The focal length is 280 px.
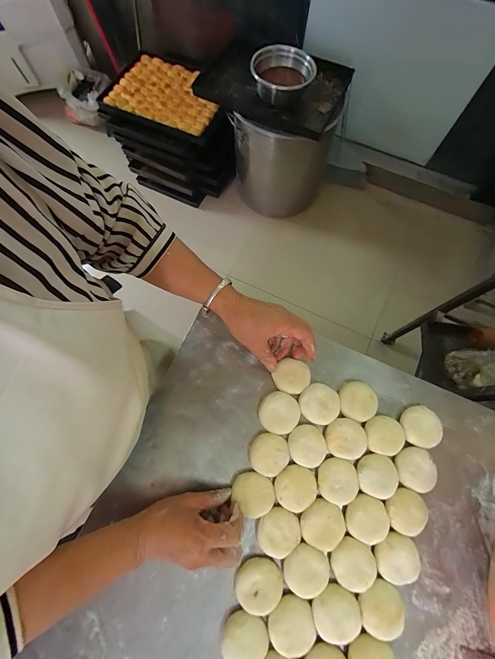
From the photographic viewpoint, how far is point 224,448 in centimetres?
42.6

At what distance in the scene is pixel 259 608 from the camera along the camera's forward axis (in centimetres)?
35.4

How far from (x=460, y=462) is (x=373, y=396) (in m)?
0.161

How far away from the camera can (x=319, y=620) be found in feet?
1.150

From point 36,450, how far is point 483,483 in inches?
22.13

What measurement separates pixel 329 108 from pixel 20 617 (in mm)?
1572

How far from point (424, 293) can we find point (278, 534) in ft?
5.250

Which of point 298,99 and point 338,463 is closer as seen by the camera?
point 338,463

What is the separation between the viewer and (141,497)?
410mm

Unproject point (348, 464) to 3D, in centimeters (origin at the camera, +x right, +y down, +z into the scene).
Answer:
(14.6, 19.6, 40.4)

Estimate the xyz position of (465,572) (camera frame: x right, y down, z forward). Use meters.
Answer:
(0.297, 0.332, 0.380)

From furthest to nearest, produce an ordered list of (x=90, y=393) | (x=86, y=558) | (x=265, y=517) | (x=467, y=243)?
(x=467, y=243) → (x=265, y=517) → (x=86, y=558) → (x=90, y=393)

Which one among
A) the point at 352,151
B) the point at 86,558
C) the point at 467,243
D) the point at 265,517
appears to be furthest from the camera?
the point at 352,151

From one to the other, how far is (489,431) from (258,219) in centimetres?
150.3

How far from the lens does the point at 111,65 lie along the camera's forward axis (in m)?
1.852

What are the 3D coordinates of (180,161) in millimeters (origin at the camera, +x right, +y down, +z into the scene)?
(-339, -857, 1420)

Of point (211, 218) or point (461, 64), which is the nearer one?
point (461, 64)

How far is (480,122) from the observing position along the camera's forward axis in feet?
4.277

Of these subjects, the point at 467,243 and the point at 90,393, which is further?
the point at 467,243

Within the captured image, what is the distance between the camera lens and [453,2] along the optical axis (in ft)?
3.444

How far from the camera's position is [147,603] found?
37.4 centimetres

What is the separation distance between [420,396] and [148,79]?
6.290 ft

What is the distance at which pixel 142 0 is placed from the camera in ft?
5.560
